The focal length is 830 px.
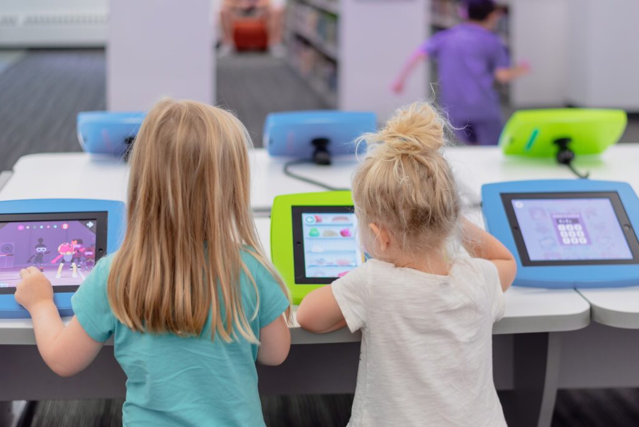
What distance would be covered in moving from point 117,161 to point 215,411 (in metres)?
1.28

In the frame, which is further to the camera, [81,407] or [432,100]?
[81,407]

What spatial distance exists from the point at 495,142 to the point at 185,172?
2952 millimetres

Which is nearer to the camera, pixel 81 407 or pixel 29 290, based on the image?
pixel 29 290

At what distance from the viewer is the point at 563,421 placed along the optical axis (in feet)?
7.82

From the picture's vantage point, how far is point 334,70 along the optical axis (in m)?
6.98

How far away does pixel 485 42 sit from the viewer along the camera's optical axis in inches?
156

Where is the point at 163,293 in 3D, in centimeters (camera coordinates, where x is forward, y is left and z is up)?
(125, 24, -12)

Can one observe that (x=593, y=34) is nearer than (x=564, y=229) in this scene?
No

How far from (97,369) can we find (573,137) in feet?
4.75

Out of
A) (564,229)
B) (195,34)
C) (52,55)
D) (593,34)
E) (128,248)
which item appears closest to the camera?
(128,248)

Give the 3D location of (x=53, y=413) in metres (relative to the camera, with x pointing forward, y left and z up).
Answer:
(2.42, 0.78, -0.59)

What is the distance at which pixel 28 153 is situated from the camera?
5113mm

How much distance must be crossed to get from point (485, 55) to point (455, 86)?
201 millimetres

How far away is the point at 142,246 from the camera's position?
126 cm

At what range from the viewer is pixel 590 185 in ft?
5.80

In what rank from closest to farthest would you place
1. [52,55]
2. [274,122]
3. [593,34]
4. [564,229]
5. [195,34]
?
1. [564,229]
2. [274,122]
3. [195,34]
4. [593,34]
5. [52,55]

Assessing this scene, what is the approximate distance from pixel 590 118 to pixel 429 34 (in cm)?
691

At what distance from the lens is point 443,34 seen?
414cm

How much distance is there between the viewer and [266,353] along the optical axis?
137cm

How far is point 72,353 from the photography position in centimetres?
133

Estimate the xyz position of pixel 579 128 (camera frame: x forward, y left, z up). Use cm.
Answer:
(234, -74, 24)

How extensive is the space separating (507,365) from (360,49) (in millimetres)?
4100
